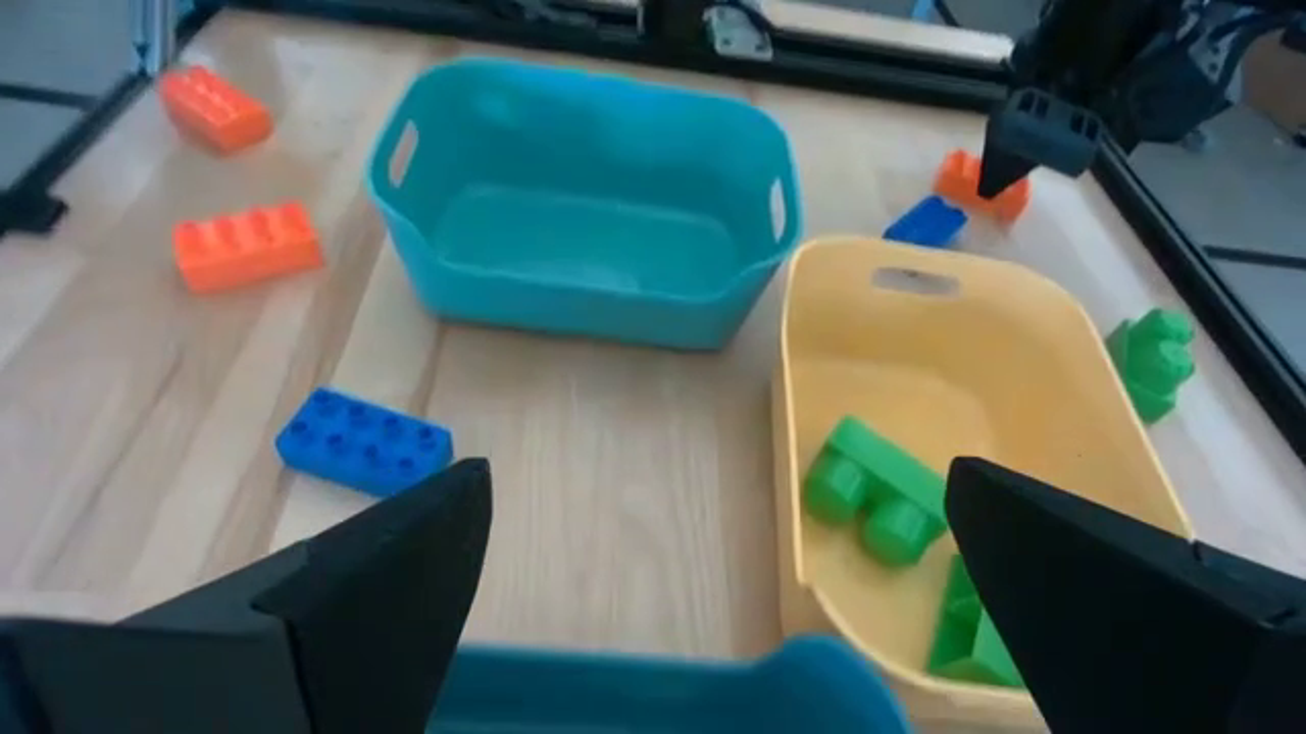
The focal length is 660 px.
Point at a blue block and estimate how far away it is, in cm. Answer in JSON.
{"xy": [352, 441], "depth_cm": 26.6}
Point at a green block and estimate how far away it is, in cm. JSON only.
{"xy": [1149, 349], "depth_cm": 35.9}
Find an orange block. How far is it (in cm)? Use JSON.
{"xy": [252, 245], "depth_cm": 32.9}
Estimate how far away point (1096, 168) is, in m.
0.543
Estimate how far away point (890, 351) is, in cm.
34.8
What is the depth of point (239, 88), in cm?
44.2
